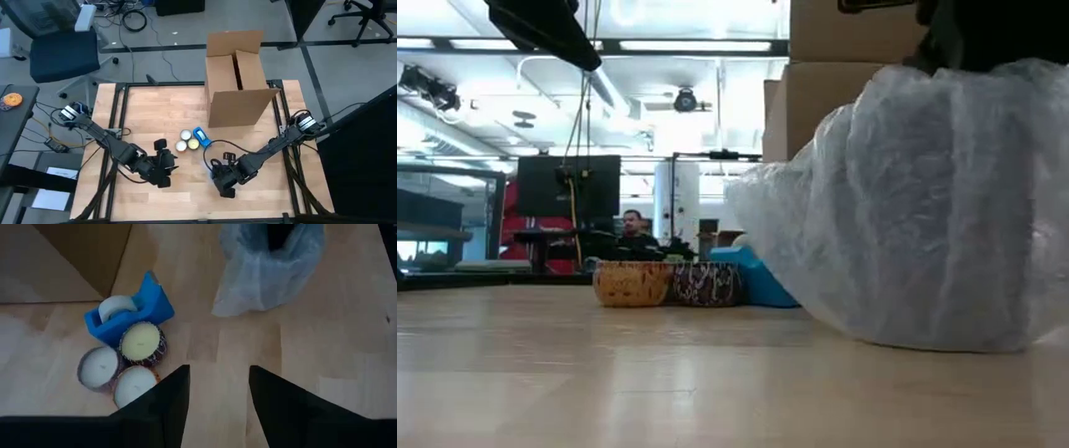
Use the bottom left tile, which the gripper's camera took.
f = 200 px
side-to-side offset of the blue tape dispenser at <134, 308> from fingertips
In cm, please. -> 10.4 centimeters left
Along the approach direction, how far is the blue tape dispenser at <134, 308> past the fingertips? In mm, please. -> 185 millimeters
